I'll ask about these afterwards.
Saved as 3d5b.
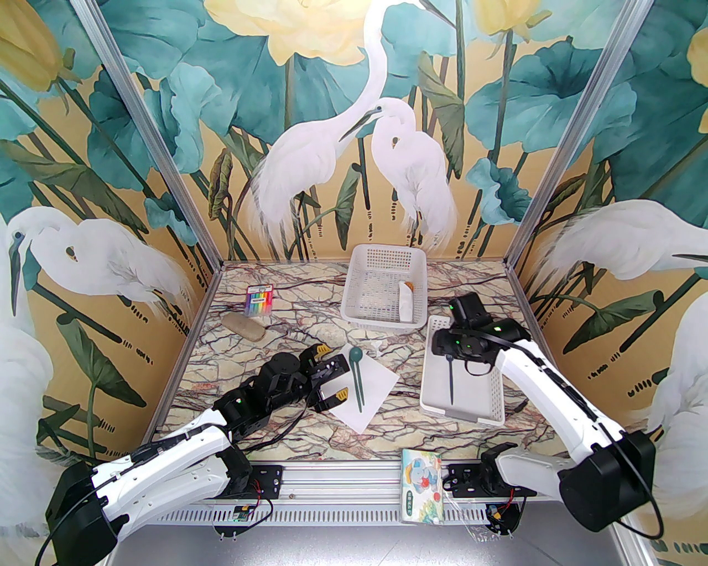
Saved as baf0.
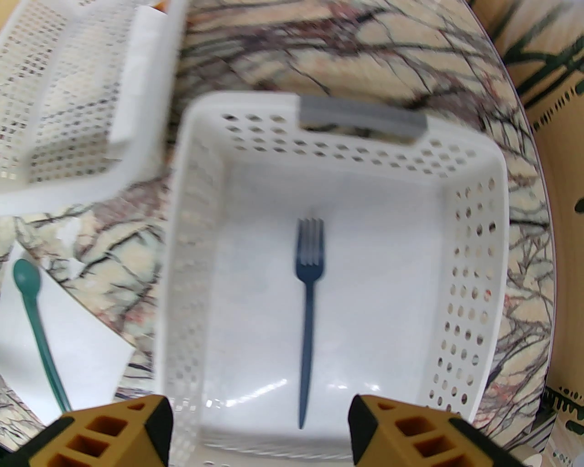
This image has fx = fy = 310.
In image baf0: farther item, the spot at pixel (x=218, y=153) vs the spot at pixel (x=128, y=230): The spot at pixel (x=128, y=230)
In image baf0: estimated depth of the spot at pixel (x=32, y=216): 0.26 m
